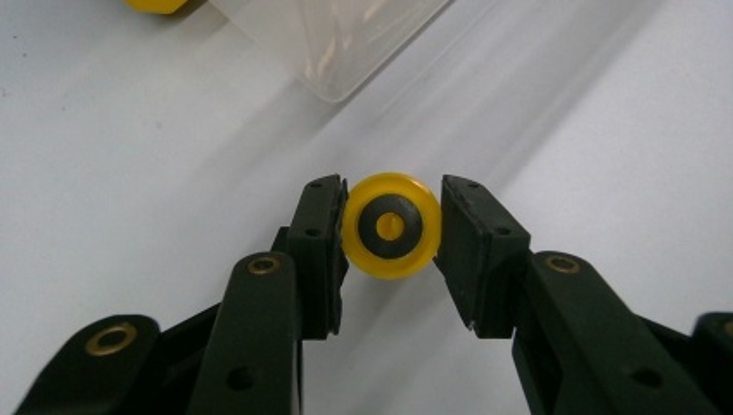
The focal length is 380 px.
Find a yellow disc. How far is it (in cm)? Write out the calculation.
Location: (389, 185)
Opposite edges: (391, 173), (391, 279)
Apparent span = 279 - 173 = 106 px
True span ≈ 2.7 cm
Depth = focal length * true span / apparent span = 380 * 2.7 / 106 = 9.7 cm
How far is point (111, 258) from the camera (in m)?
0.137
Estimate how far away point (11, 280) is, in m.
0.136
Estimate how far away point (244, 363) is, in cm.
4.7
